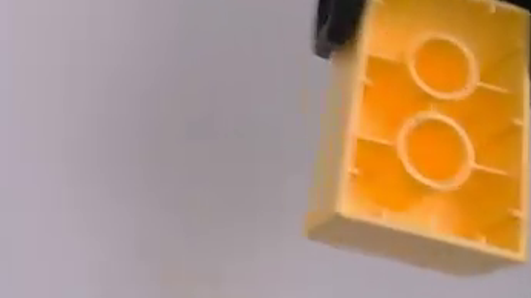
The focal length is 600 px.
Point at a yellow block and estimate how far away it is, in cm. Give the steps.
Position in the image: (420, 182)
Edges: (326, 107), (528, 140)
Apparent size = sqrt((528 - 326)^2 + (140 - 107)^2) = 205 px
Physical size: about 3.5 cm
Distance = focal length * physical size / apparent size = 600 * 3.5 / 205 = 10.2 cm
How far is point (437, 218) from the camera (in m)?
0.100
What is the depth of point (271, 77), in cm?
39.2
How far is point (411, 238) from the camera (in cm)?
9.5
